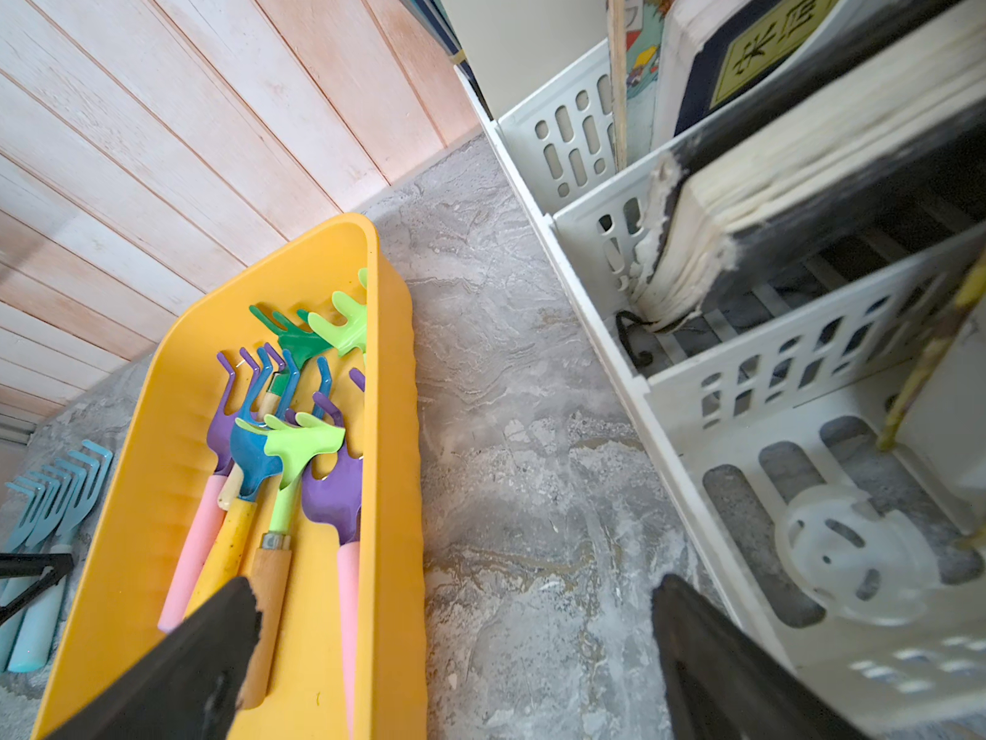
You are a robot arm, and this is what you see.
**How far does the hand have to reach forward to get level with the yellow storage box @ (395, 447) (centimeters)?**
Looks like 11.2 cm.

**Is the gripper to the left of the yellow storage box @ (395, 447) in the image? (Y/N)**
N.

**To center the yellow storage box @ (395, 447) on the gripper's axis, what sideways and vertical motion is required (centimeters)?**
It's 3.5 cm left and 4.3 cm down.

